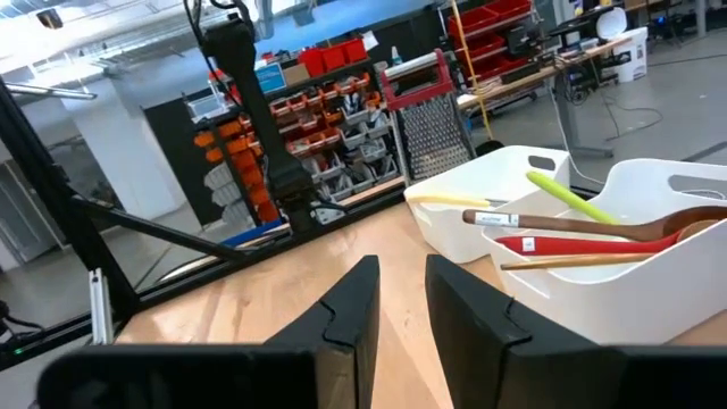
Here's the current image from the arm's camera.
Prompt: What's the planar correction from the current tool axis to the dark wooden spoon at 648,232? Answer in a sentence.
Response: You'd move 23.6 centimetres right and 7.6 centimetres down.

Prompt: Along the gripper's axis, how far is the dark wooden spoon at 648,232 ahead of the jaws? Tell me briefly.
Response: Something like 19.3 centimetres.

